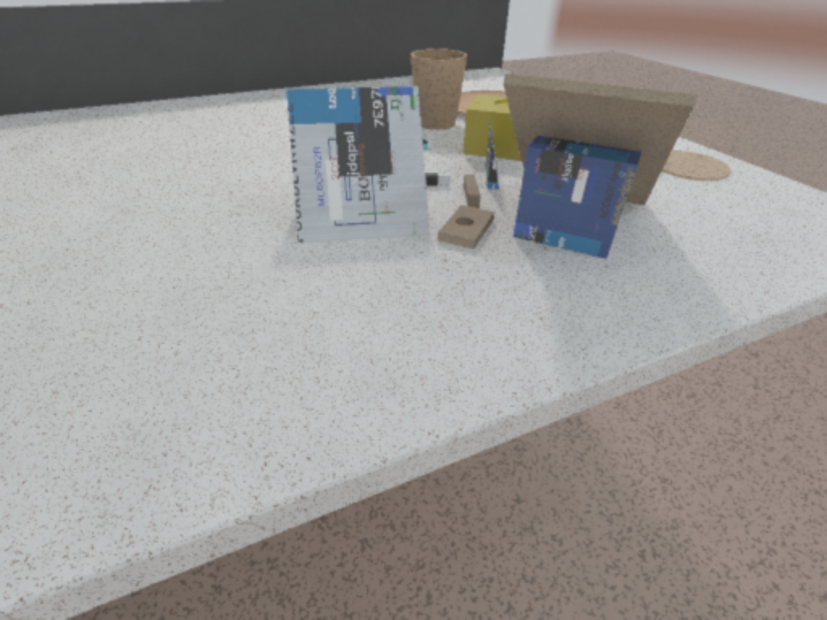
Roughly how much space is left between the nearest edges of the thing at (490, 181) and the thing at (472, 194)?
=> about 0.016 meters
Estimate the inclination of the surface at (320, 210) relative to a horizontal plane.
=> about 49°
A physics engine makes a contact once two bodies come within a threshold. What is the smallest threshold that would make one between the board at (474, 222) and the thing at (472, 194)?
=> about 0.013 meters
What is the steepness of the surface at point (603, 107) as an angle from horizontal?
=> about 42°
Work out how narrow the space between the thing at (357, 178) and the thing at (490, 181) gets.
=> about 0.086 meters
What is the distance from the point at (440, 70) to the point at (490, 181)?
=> about 0.230 meters
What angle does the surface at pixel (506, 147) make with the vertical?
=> about 0°
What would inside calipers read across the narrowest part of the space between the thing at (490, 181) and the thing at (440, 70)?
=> about 0.139 meters
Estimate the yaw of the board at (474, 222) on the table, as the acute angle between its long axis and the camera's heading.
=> about 25°
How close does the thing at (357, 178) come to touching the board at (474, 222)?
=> about 0.011 meters
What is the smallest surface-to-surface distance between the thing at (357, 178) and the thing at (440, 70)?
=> about 0.220 meters
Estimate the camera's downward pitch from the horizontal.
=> about 39°
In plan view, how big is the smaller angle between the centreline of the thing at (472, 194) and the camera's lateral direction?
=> about 89°
